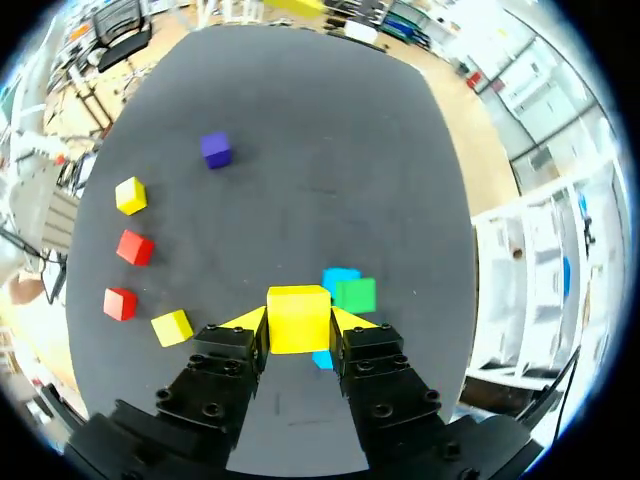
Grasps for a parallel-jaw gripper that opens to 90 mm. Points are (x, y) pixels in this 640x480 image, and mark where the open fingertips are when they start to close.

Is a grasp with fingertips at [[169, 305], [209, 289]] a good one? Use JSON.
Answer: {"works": false, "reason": "finger_hits_object"}

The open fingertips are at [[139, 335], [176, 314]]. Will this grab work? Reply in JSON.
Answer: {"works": false, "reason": "finger_hits_object"}

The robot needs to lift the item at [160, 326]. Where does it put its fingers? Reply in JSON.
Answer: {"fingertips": [[156, 336], [197, 313]]}

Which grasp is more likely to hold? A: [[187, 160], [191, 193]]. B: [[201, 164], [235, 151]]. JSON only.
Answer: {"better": "B", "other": "misses"}

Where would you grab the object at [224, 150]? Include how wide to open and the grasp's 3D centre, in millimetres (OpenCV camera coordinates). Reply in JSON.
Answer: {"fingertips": [[197, 160], [237, 148]], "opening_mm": 53, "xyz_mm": [-110, -98, 234]}

